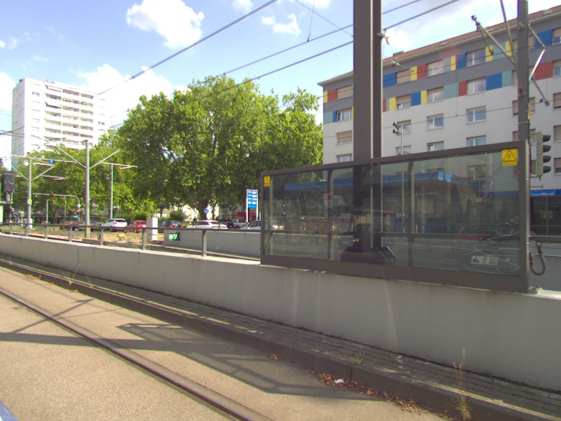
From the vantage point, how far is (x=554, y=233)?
2926 mm

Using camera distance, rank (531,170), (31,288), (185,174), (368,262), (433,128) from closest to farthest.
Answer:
(531,170)
(31,288)
(368,262)
(433,128)
(185,174)

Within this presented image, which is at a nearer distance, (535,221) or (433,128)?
(535,221)

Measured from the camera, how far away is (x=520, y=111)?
9863 mm

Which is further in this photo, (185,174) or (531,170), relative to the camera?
(185,174)

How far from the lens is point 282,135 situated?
206ft

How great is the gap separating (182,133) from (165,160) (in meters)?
5.28

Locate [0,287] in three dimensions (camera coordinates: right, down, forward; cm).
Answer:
(-611, 164, 865)

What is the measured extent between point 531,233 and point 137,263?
21.2 ft

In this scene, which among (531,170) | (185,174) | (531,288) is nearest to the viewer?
(531,170)

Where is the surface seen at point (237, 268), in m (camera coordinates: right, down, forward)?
(-1.69, 2.21, 15.17)

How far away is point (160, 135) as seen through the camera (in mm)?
48708

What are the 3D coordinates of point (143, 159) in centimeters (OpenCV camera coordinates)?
(-2006, -733, 5695)

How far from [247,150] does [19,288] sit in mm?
55280

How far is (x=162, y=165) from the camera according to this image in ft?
163

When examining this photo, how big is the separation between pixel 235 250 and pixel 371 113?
1430 cm

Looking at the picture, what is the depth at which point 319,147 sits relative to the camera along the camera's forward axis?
6248cm

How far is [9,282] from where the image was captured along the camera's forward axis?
9.35 meters

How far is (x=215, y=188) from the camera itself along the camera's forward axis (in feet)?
173

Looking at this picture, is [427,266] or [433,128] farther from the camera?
[433,128]

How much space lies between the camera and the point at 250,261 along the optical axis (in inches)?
623

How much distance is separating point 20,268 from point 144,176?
1509 inches

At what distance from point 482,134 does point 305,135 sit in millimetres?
28933
